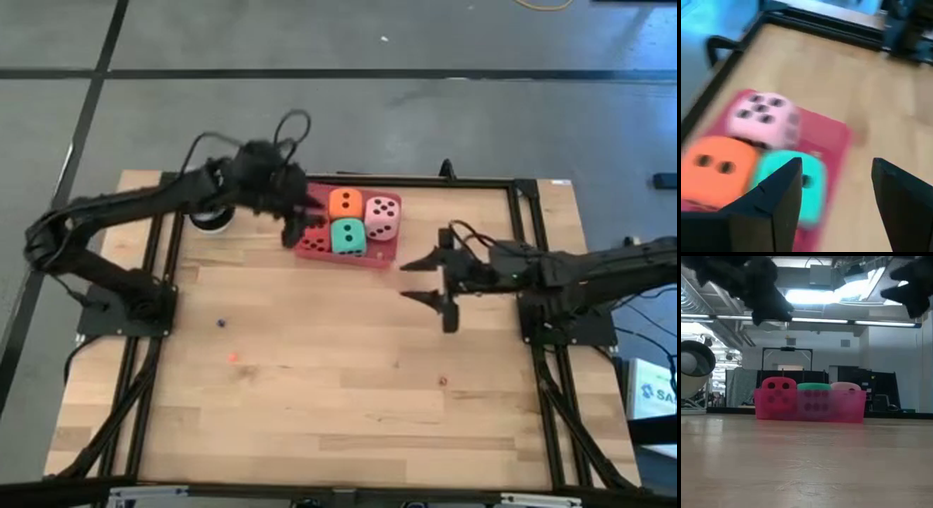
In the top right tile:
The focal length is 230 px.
### Should you shift left or right to be lined up with the orange die at <713, 168>?
A) left
B) right
A)

### Should you shift left or right to be lined up with the pink die at <764, 115>?
A) right
B) left
B)

### The orange die at <713, 168>: still ahead of the fingertips after they advance 70 millimetres in the direction they face?
A) No
B) Yes
B)

### In the wrist camera, up or down from the end effector centerline, how far is the orange die at <713, 168>?
A) down 72 millimetres
B) up 72 millimetres
A)

### Determine the axial distance between the fingertips and the pink die at <764, 115>.
A) 186 millimetres
B) 896 millimetres
C) 408 millimetres
A)

